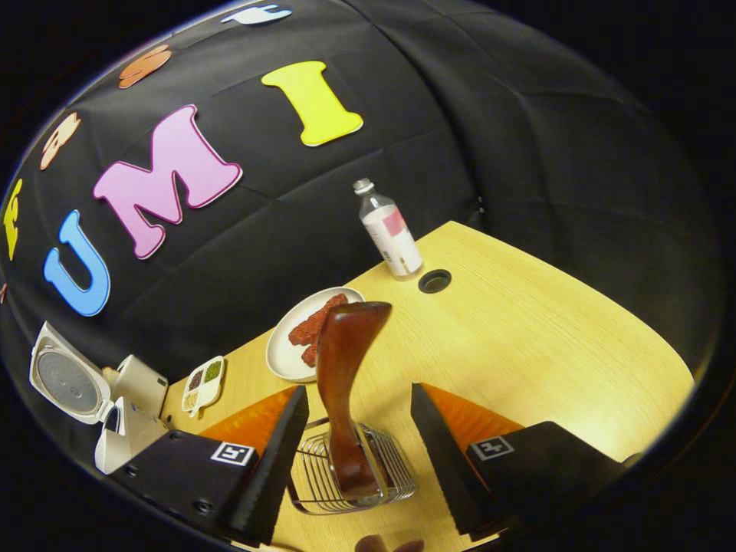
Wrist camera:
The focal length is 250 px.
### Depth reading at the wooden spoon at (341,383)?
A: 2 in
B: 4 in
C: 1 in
B

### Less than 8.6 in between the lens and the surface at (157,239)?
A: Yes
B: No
B

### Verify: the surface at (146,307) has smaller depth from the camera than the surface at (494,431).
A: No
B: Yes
A

